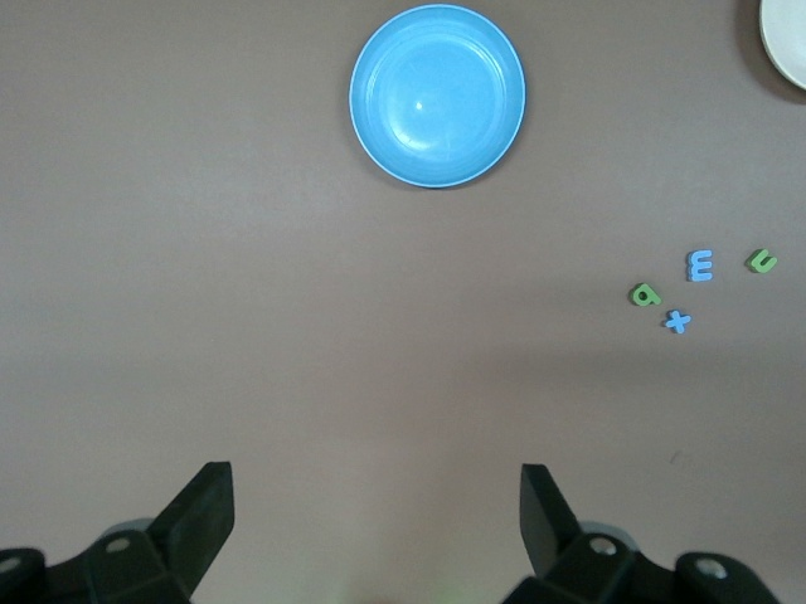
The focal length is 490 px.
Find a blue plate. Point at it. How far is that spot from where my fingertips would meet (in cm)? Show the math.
Where the fingertips would meet: at (376, 491), depth: about 16.4 cm
Blue plate: at (437, 96), depth: about 57.1 cm
Forward = object depth - fingertip depth = 57.1 - 16.4 = 40.7 cm
Right of the fingertips: about 4.6 cm
Down from the fingertips: about -31.1 cm
Total distance = sqrt(forward^2 + right^2 + down^2) = sqrt(40.7^2 + 4.6^2 + (-31.1)^2) = 51.4 cm
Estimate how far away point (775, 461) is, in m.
0.62
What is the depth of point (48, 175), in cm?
61.3
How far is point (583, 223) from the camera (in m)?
0.59
